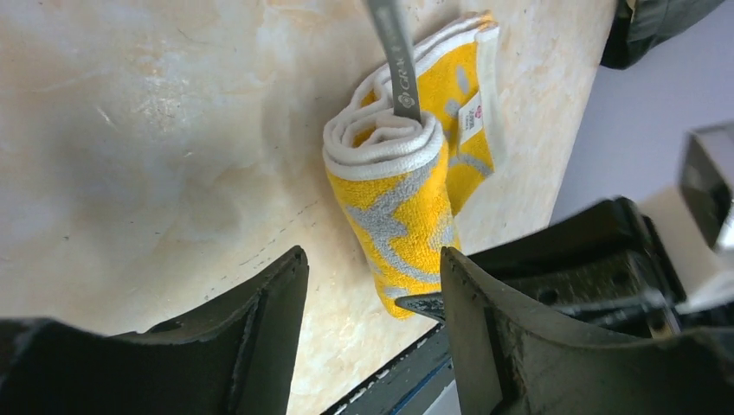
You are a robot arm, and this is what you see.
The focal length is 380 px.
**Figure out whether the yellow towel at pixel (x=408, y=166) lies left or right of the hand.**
right

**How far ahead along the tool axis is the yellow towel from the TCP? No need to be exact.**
~28 millimetres

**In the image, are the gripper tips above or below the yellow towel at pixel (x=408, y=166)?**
below

